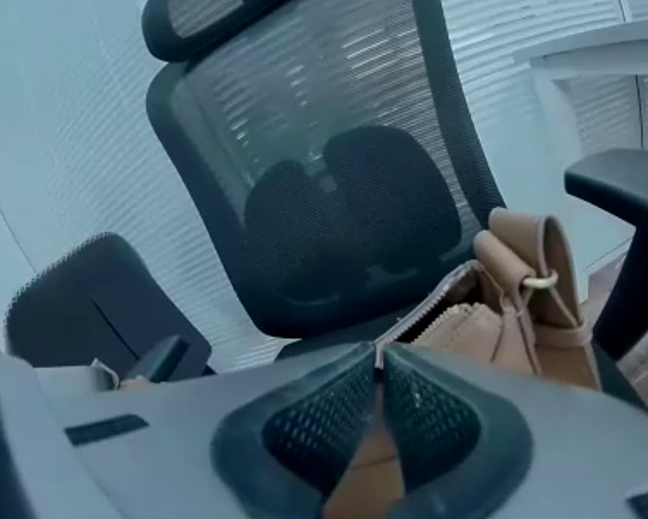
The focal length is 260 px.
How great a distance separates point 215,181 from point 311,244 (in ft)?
0.635

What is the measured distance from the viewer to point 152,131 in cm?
52.4

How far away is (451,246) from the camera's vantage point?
0.343 m

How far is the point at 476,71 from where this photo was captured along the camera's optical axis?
0.371 m

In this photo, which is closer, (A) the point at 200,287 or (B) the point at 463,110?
(B) the point at 463,110

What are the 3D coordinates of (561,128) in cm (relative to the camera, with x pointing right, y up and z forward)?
(47.8, 25.4, 34.2)

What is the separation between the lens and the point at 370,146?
0.318m

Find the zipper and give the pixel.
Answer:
[430,305]

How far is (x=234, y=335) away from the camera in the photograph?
0.812 m

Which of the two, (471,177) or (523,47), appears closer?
(471,177)

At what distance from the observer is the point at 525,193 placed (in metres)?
0.483

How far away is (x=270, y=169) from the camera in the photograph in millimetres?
374

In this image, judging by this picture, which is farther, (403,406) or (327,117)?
(327,117)

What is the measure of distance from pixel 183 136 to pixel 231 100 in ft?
0.377

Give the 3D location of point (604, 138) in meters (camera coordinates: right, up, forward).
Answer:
(0.702, 0.279, 0.369)

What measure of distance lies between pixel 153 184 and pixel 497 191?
73.2 centimetres

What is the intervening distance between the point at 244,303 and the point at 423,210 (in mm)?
337

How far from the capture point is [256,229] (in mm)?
410
